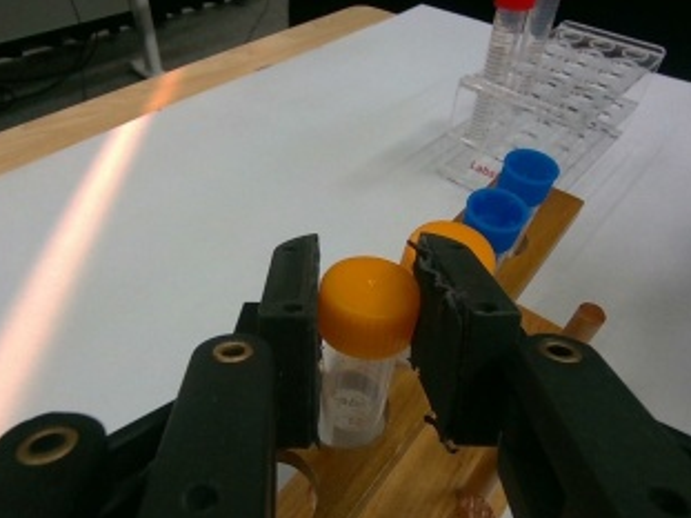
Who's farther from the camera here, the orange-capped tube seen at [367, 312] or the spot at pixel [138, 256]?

The spot at pixel [138, 256].

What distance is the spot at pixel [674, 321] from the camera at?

271 millimeters.

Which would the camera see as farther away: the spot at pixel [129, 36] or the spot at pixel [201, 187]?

The spot at pixel [129, 36].

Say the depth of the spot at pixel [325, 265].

284 millimeters.

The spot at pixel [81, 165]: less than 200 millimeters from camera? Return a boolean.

False

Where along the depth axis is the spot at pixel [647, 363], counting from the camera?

249 millimeters.

